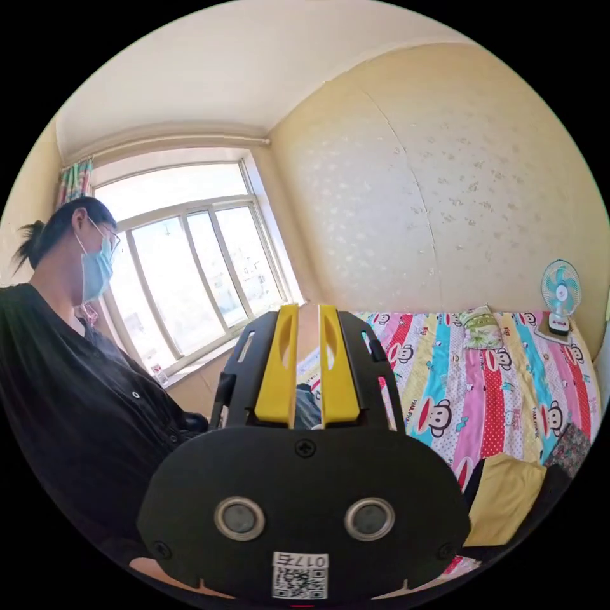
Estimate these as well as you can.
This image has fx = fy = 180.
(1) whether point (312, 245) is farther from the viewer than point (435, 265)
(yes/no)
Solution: Yes
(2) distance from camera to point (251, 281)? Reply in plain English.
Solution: Along the camera's viewing axis, point (251, 281) is 1.98 metres out.
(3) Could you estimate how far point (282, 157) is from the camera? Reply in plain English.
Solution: Seen from the camera, point (282, 157) lies at a depth of 1.70 metres.
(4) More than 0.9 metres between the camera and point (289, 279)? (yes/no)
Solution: Yes
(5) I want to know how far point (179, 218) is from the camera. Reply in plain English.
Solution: The camera is separated from point (179, 218) by 1.38 metres.
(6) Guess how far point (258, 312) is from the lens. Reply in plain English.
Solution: Point (258, 312) sits 1.98 metres from the camera.
